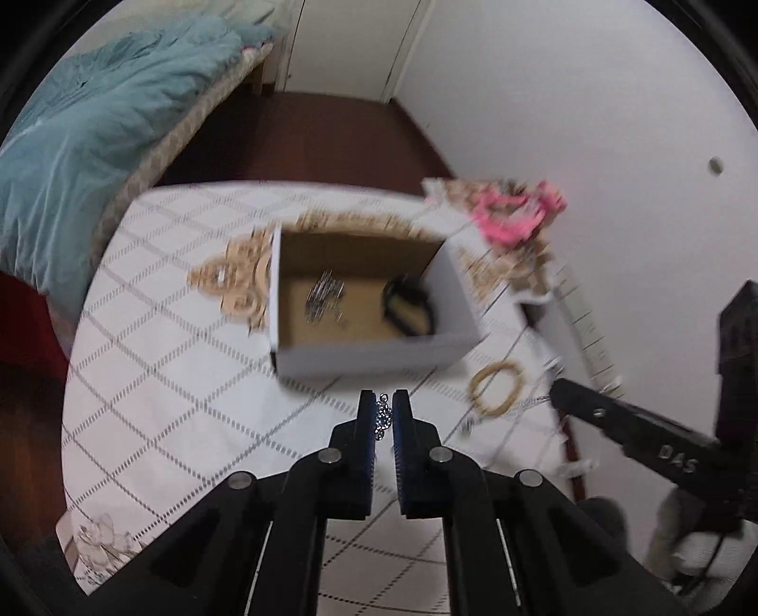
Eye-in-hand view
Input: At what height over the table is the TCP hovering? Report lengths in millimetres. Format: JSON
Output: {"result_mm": 128}
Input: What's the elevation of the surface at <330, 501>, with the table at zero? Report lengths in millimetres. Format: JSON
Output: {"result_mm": 171}
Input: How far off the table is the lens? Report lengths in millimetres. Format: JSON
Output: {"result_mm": 253}
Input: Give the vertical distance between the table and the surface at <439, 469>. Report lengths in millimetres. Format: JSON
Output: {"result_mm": 176}
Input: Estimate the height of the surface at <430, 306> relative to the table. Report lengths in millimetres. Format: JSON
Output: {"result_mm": 18}
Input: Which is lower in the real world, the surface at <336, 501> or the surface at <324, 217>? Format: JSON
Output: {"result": "surface at <324, 217>"}
